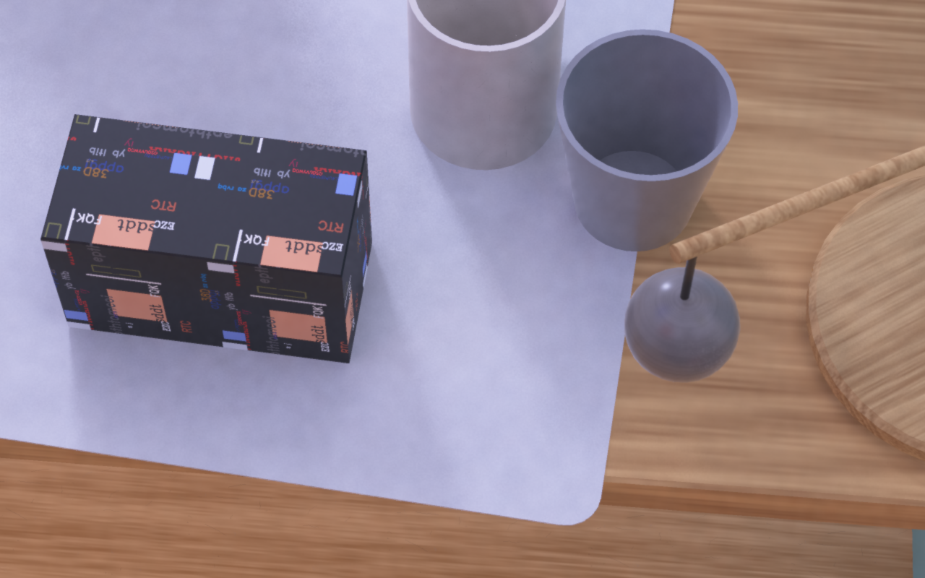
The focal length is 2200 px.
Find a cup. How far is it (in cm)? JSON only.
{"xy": [642, 130], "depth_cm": 102.2}
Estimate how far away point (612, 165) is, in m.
1.030
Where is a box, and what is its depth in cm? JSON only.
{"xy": [210, 238], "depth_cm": 92.1}
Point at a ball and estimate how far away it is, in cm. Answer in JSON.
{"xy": [681, 326], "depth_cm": 79.3}
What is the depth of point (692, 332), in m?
0.794
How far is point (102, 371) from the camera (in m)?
0.980
